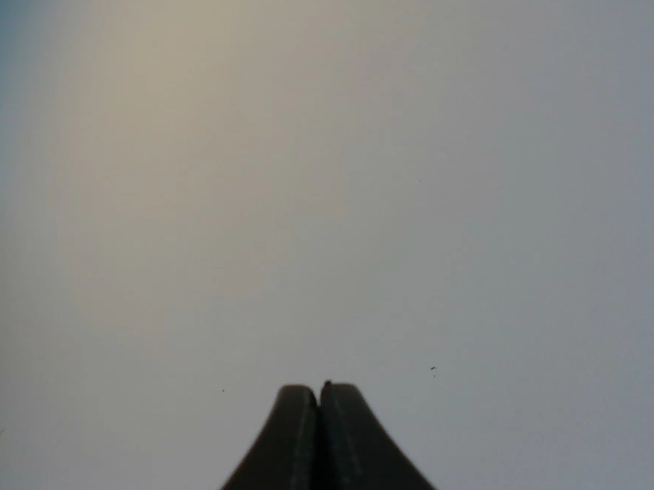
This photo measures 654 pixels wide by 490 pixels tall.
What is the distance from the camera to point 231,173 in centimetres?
29.8

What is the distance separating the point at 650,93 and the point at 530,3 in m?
0.054

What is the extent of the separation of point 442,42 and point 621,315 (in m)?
0.120

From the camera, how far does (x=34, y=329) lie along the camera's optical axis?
13.30 inches

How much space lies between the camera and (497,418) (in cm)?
24.0

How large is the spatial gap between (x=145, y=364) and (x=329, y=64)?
0.157 meters

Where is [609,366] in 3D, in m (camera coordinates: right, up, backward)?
(0.093, -0.040, -0.228)

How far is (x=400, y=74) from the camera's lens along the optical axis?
0.888ft

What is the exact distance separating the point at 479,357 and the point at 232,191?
12.7 centimetres

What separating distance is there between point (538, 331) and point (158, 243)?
0.560 ft

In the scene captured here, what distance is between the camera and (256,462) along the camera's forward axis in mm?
87

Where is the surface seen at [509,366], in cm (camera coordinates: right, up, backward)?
(6.4, -4.3, -24.1)

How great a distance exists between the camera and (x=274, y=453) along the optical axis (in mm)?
89

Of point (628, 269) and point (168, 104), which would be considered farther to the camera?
point (168, 104)

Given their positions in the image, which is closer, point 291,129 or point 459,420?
point 459,420

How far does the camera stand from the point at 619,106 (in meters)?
0.237

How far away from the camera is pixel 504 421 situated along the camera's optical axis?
239mm

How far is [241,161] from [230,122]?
20 mm

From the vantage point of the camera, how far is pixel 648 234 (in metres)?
0.228

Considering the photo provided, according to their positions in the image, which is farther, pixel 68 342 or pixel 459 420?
pixel 68 342

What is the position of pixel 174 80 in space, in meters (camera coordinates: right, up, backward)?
(-0.072, 0.078, -0.318)
